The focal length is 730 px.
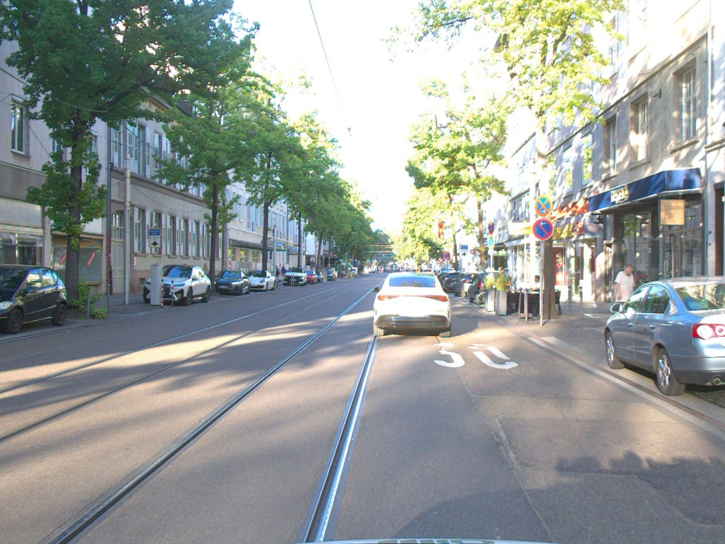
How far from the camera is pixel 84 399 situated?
9236mm

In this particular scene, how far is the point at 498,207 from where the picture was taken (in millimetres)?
61185

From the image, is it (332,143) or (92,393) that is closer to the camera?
(92,393)

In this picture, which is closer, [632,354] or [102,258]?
[632,354]

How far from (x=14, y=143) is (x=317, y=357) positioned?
67.8 feet

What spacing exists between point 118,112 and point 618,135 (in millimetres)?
18371

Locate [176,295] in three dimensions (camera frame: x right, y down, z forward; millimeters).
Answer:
(-8023, 977, 32168)

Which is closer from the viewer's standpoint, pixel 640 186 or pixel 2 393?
pixel 2 393

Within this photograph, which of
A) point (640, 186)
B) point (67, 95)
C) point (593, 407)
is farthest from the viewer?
point (67, 95)

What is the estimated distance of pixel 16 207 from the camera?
1120 inches

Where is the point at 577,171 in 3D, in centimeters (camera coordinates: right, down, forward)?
(1024, -457, 3435)

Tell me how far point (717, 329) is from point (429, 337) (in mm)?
8089

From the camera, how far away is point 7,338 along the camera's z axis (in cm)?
1842

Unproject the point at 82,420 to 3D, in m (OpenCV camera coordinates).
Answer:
(-2.99, 1.51, 7.99)

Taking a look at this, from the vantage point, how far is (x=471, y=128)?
133 ft

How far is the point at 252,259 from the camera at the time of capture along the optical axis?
73037mm

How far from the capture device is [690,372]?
907 cm

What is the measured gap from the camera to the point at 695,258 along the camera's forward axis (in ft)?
70.6

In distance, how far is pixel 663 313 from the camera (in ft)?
32.3

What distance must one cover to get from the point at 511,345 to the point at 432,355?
264cm

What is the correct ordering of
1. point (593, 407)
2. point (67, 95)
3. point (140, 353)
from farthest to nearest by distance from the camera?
point (67, 95) > point (140, 353) > point (593, 407)

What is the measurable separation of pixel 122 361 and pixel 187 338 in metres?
4.10

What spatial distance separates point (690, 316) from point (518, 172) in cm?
4289
